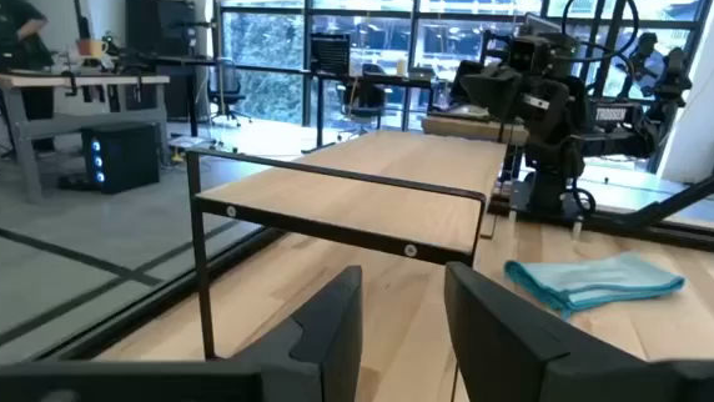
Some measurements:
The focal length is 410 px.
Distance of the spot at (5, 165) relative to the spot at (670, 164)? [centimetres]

Estimated: 614.5 centimetres.

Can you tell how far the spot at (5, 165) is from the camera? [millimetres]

I'd estimate 3017 millimetres.

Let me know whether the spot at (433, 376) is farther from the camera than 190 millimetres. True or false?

True.

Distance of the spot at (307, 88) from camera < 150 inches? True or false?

False.

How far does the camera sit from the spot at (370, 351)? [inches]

Estimated at 14.4 inches.

